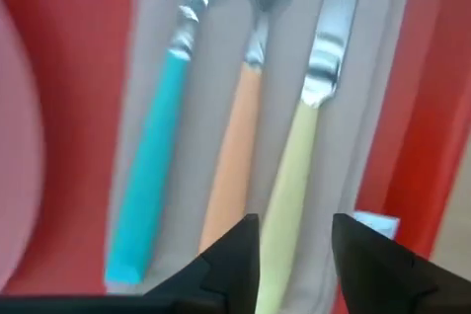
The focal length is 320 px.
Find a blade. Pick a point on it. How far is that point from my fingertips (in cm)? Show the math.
Where the fingertips would meet: at (291, 232), depth ≈ 10.9 cm
Blade: at (335, 18), depth ≈ 14.5 cm
Forward = object depth - fingertip depth = 14.5 - 10.9 = 3.6 cm
Right of the fingertips ≈ 2.4 cm
Down from the fingertips ≈ -9.1 cm
Straight-line distance = √(forward² + right² + down²) = √(3.6² + 2.4² + (-9.1)²) = 10.1 cm
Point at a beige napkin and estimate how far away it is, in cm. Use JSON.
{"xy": [351, 113], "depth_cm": 15.4}
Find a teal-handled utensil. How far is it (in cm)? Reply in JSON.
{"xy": [137, 227], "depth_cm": 14.8}
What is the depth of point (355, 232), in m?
0.089
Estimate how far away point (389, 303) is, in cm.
6.8
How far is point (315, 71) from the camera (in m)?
0.150
